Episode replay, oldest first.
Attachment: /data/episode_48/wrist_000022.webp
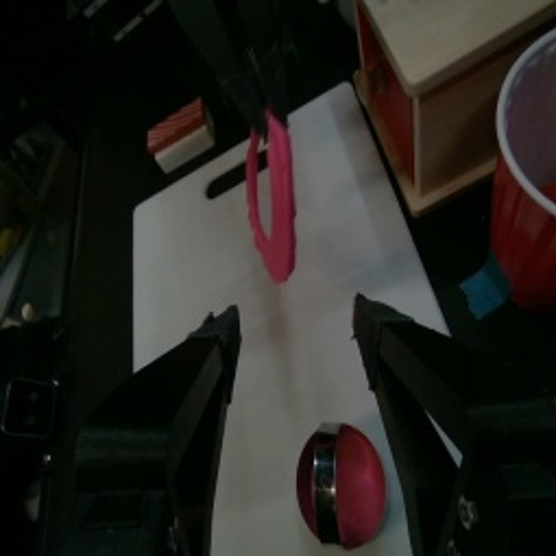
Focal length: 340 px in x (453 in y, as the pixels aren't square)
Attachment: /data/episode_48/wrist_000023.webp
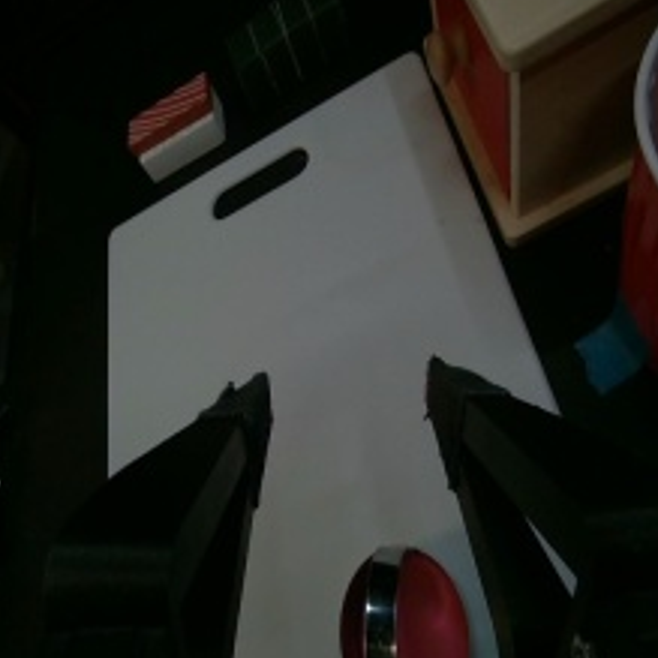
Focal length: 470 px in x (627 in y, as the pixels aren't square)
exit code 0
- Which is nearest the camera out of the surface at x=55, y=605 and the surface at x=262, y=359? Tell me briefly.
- Closer: the surface at x=55, y=605
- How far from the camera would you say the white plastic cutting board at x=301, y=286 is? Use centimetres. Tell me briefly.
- Roughly 31.5 cm from the viewpoint.
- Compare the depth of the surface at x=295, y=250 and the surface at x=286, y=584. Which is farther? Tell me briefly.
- That's the surface at x=295, y=250.
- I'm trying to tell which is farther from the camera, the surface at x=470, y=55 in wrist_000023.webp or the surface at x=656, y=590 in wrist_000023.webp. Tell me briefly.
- The surface at x=470, y=55 in wrist_000023.webp is farther.
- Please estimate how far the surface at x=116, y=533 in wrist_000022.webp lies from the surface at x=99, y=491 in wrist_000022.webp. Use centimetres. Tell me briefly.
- Somewhere around 0.8 cm.
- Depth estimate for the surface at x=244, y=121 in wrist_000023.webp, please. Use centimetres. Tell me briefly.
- 39.9 cm from the camera.
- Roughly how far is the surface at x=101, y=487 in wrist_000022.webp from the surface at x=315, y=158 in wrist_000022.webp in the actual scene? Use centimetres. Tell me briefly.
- Approximately 31.1 cm.
